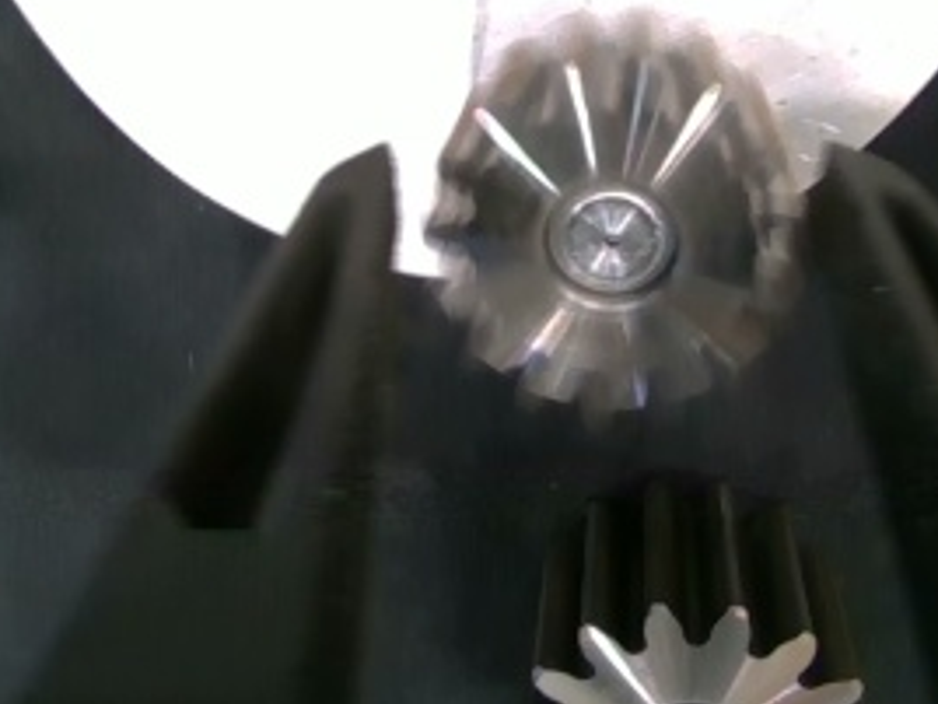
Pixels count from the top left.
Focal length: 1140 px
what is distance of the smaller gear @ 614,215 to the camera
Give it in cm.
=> 11.6 cm
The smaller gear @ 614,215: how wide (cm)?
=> 3.7 cm
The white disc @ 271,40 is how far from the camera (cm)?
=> 14.8 cm
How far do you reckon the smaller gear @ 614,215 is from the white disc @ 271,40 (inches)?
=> 2.2 in
